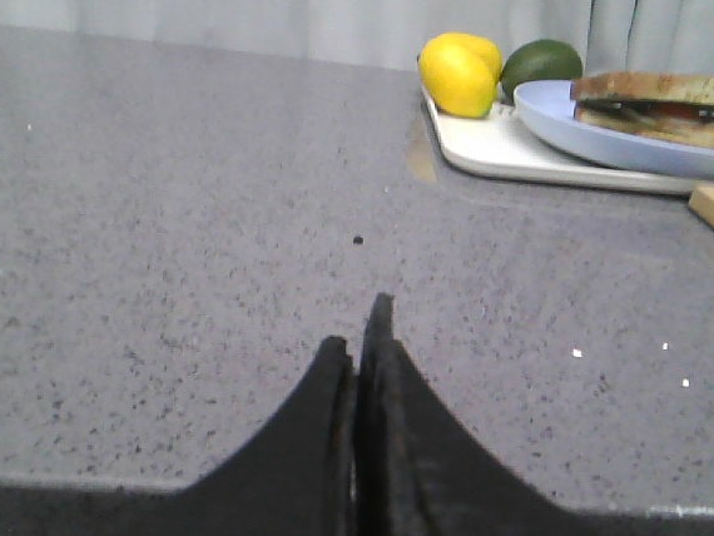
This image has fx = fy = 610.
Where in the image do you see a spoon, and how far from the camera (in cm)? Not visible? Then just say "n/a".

n/a

Does point column 713, row 253 appear closer to the camera than point column 72, row 452 in this picture? True or false?

False

What's nearer the camera in this picture, point column 668, row 313 or the dark green fruit? Not visible? Then just say "n/a".

The nearer one is point column 668, row 313.

